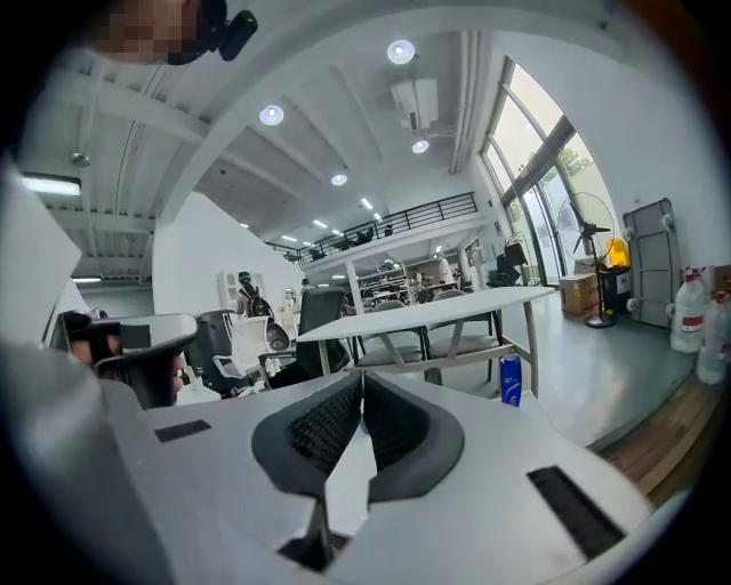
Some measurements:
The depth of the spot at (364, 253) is 6.11 m.
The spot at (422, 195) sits 5.37 m from the camera.
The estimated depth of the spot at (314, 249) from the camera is 7.04 m.
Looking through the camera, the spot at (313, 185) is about 5.89 m away.
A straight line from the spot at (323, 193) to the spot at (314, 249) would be 2.31 m long.
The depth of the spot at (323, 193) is 5.97 m.
